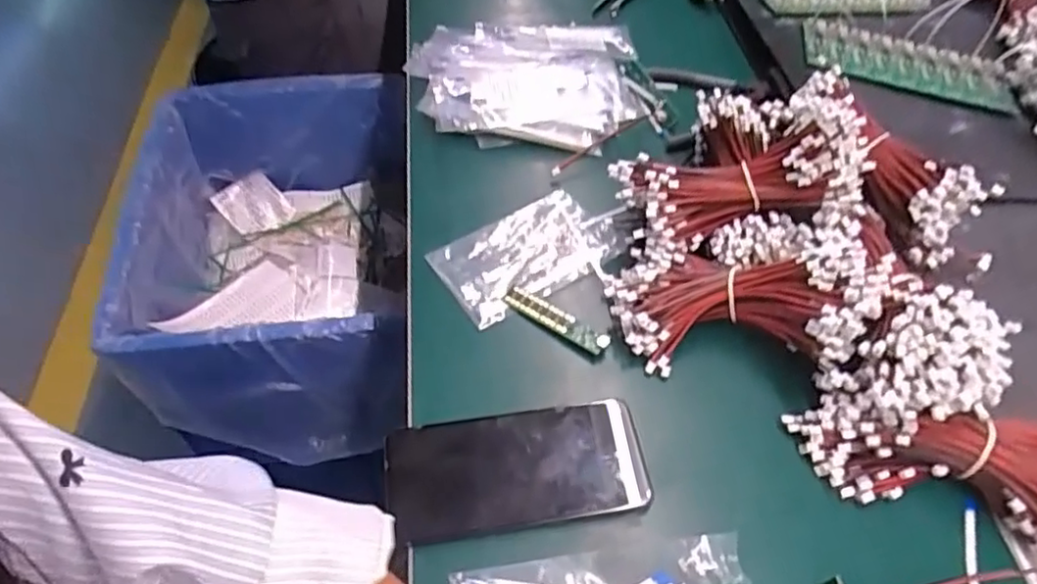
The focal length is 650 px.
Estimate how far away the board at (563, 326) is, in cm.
46.5
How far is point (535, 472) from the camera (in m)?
0.39
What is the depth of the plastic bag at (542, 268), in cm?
50.8
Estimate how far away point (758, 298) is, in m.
0.42
